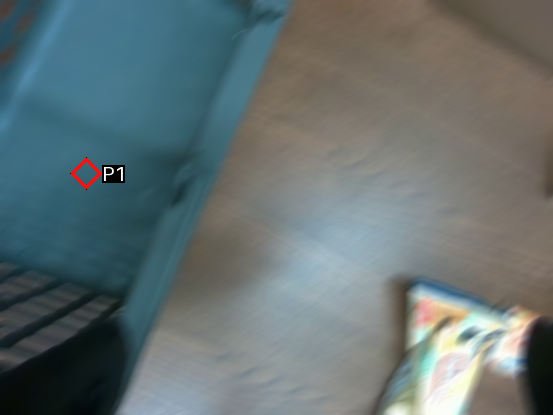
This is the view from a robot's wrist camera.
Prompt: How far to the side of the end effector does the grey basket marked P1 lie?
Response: 26.6 centimeters to the left

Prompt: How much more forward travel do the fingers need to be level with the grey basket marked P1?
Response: approximately 32.8 centimeters

